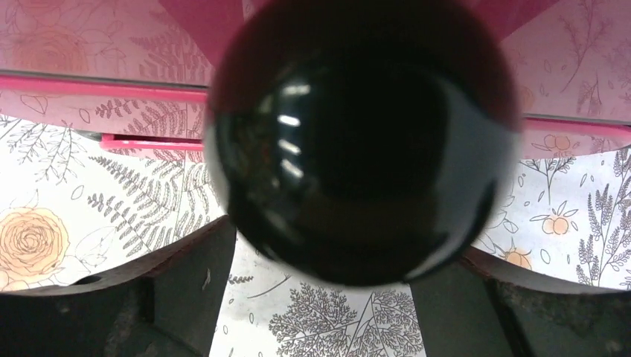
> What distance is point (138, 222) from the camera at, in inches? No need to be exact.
7 in
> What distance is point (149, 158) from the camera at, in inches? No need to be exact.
7 in
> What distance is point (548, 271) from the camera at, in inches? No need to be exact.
8 in
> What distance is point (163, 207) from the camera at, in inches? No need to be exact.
7 in
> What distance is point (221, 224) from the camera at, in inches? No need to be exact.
5 in
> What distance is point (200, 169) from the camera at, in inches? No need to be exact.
7 in
